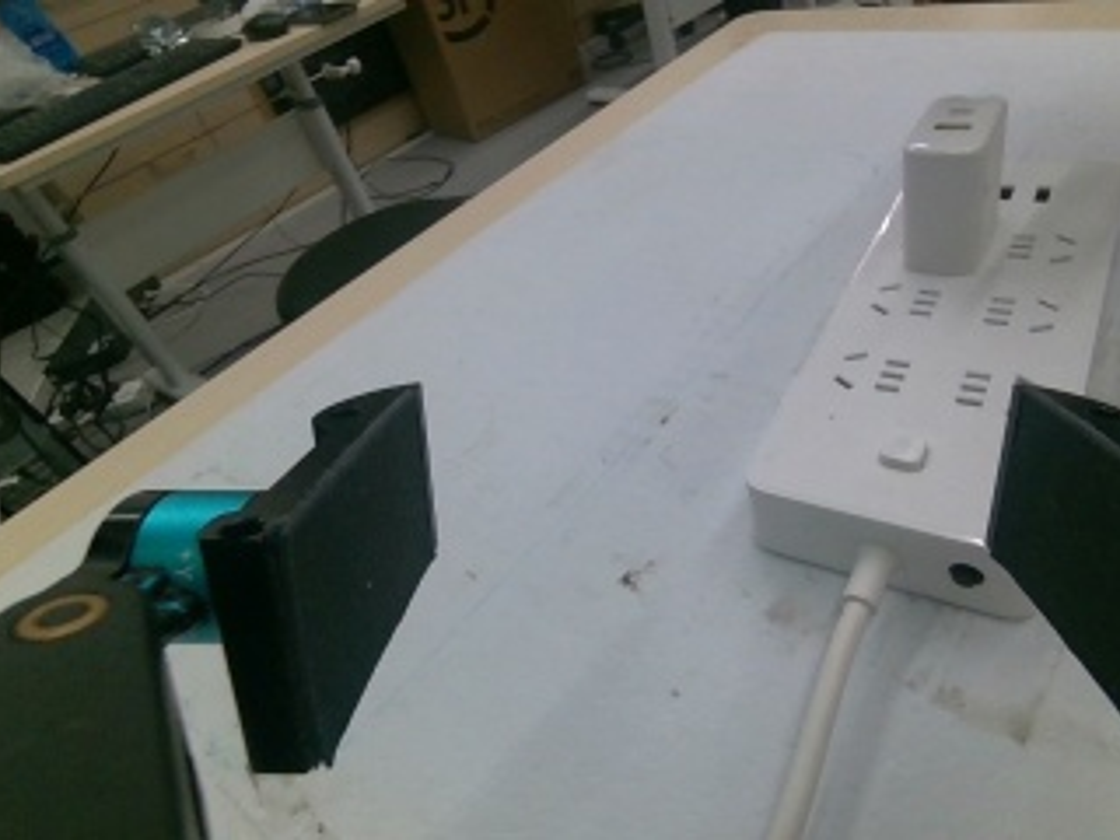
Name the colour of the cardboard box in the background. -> The cardboard box is brown.
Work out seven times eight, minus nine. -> Seven times eight, minus nine, is 47.
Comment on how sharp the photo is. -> The photo is somewhat soft and grainy, with the background looking blurry.
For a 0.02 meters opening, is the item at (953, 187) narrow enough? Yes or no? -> no
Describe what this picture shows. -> Two dark gripper fingers reach over a pale tabletop where a white power strip has a white adapter plugged into it, with another desk, cables and a box on the floor behind.
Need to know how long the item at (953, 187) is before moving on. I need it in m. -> about 0.067 meters
